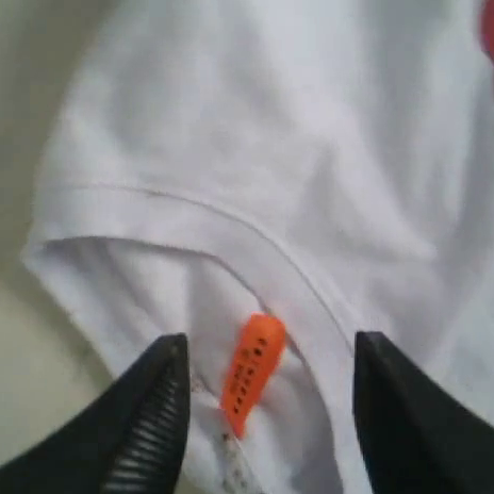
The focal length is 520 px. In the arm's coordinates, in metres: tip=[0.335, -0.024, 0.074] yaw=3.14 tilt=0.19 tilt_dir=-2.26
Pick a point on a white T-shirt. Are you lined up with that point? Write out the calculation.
White T-shirt: pixel (340, 167)
Going straight down, the gripper lands at: (245, 275)
Error right in the picture ≈ 0.037 m
Error up in the picture ≈ 0.039 m
Picture right, in the arm's axes = (cos(yaw), sin(yaw)) = (cos(3.14), sin(3.14)) = (-1.000, 0.002)
Picture up, in the arm's axes = (-sin(yaw), cos(yaw)) = (-0.002, -1.000)
Move = error right × picture right + error up × picture up = 0.037 × (-1.000, 0.002) + 0.039 × (-0.002, -1.000) = (-0.037, -0.039) m
New position = tip + move = (0.335, -0.024) + (-0.037, -0.039) = (0.298, -0.063) m
Length of the move = √((-0.037)² + (-0.039)²) = 0.054 m
Lined up (within 0.02 m)? 0.054 ≥ 0.02, so no
